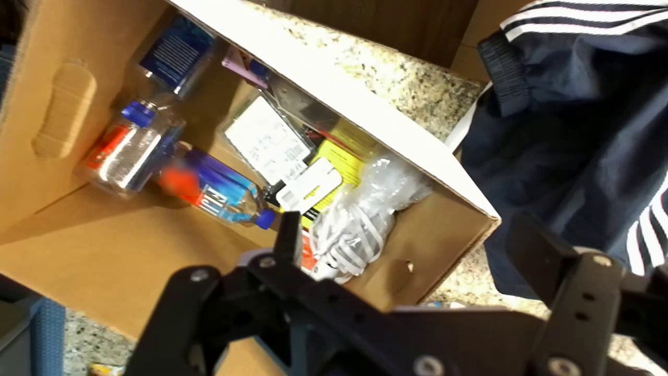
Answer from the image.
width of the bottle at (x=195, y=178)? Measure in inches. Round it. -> 3 inches
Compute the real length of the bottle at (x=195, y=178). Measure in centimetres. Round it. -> I'd put the bottle at (x=195, y=178) at 17 centimetres.
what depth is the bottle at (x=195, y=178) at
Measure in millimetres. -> 531 millimetres from the camera.
